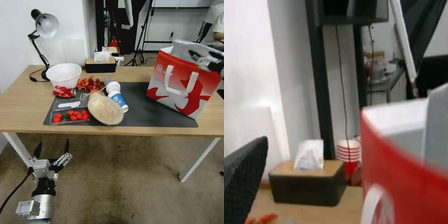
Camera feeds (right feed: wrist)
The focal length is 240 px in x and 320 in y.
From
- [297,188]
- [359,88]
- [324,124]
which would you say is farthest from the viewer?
[359,88]

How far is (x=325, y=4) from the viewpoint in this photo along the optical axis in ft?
2.530

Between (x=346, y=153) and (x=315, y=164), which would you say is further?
(x=346, y=153)

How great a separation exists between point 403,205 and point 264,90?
2.350 feet

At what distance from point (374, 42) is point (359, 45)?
135.4cm

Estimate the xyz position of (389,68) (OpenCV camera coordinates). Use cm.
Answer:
(47.7, -28.5, 215.3)

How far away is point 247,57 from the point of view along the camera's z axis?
0.841 metres

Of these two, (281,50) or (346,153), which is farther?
(346,153)

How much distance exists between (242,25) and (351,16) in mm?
385

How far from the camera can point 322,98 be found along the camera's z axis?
90.6 centimetres

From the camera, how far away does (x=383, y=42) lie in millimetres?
2614

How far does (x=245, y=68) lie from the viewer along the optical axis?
853 mm

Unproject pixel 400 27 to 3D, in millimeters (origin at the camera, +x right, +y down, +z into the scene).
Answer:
(294, -283, 1098)

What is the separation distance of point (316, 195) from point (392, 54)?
2087 mm

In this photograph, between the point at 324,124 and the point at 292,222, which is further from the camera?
the point at 324,124

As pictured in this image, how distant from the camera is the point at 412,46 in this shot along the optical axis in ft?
3.650

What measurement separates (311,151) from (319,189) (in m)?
0.093

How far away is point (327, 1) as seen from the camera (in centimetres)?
77.5

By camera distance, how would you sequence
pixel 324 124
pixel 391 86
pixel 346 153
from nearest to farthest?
pixel 324 124, pixel 346 153, pixel 391 86

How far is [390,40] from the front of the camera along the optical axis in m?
2.598

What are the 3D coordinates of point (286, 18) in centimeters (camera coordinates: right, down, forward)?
(-17.0, -24.1, 86.2)

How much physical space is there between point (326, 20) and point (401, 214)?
645 mm

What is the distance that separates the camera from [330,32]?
43.51 inches
